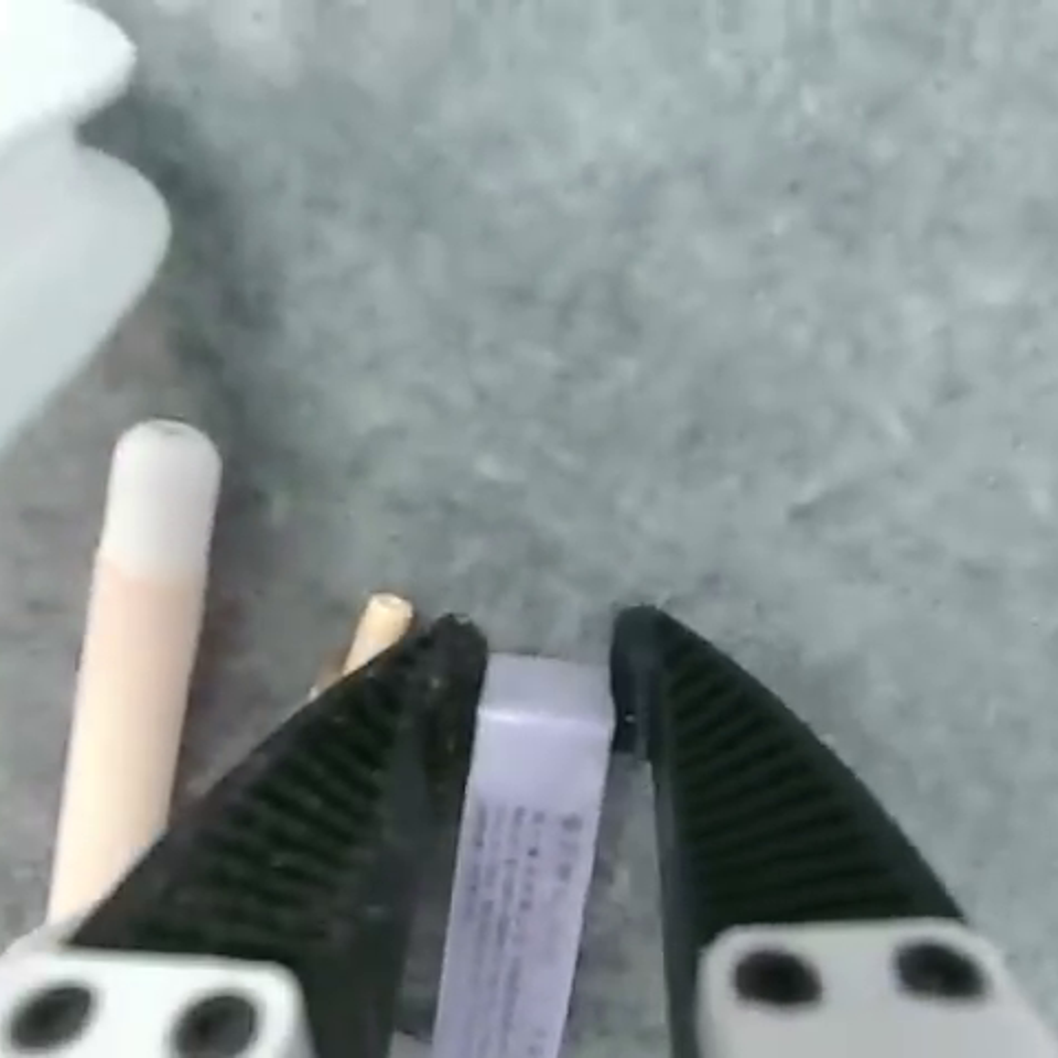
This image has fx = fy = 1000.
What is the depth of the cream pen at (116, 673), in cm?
11.6
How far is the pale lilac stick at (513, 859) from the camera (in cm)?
11.8
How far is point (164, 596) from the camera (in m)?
0.117
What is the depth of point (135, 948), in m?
0.078
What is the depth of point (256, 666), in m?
0.127
